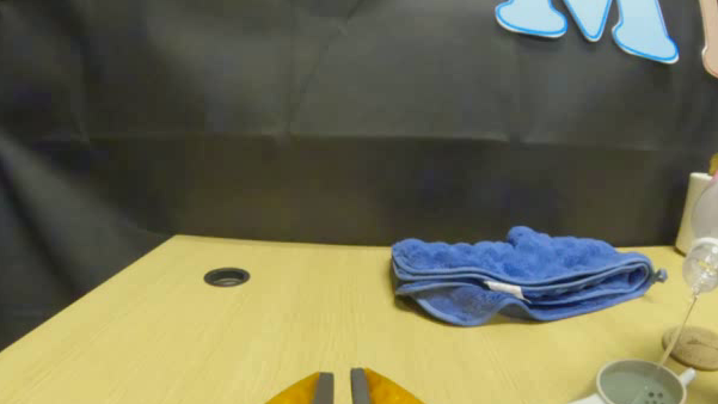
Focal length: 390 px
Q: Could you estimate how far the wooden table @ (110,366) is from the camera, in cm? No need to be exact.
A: 23 cm
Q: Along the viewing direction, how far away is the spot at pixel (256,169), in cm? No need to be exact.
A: 54 cm
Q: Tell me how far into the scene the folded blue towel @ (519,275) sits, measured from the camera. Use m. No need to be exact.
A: 0.40 m
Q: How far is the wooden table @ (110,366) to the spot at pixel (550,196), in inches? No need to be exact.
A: 24 in
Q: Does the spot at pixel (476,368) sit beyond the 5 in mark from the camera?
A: yes
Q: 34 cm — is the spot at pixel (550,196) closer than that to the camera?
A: no
